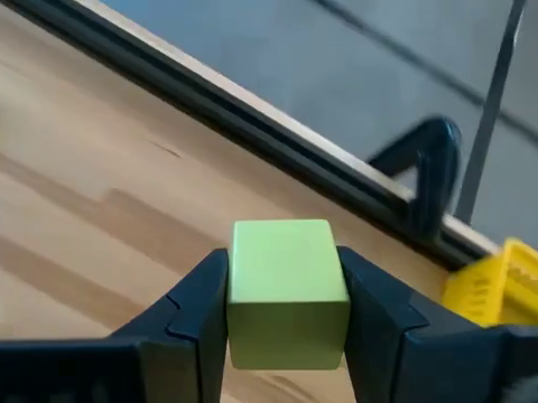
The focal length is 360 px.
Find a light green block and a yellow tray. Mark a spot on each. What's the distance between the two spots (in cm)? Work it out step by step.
Light green block: pixel (288, 298), depth ≈ 8.4 cm
Yellow tray: pixel (515, 289), depth ≈ 24.3 cm
Offset across the image ≈ 17.7 cm
Depth offset = 24.3 − 8.4 = 15.9 cm
Total distance = √(offset across the image² + depth offset²) = √(17.7² + 15.9²) = 23.8 cm
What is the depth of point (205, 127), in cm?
25.2
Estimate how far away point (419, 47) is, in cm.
169.7
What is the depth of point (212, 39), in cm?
137.9
